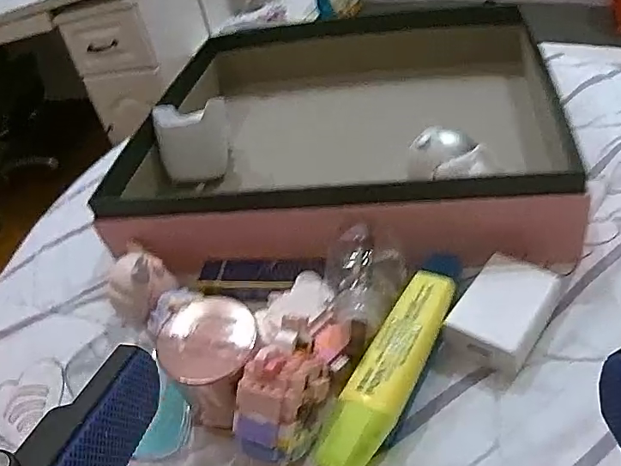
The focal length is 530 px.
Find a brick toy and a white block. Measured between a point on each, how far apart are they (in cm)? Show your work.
Brick toy: pixel (284, 400), depth ≈ 18.9 cm
White block: pixel (503, 310), depth ≈ 23.3 cm
Difference across the image ≈ 9.6 cm
Depth difference = 23.3 - 18.9 = 4.4 cm
Distance = √(difference across the image² + depth difference²) = √(9.6² + 4.4²) = 10.6 cm
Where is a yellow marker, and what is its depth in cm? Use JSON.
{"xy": [391, 370], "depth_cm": 21.1}
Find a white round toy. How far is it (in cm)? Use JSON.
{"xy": [447, 151], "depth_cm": 28.4}
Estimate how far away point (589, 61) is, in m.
0.434
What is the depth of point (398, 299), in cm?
24.2
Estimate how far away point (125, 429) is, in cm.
8.9
